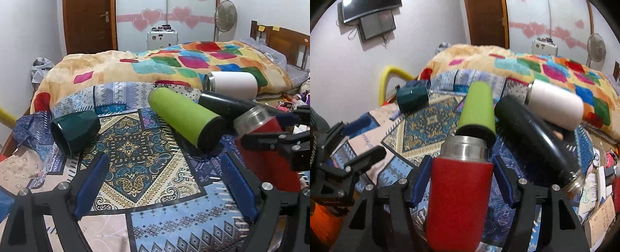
(1) How far into the scene is the surface at 109,23, counting from the camera (cm)?
Solution: 212.2 cm
(2) Need depth of the patterned bedspread at 139,151 from the camera. In cm, please.
Solution: 27.0 cm
(3) camera to the surface at 253,0 longer than camera to the surface at 166,194?
Solution: Yes
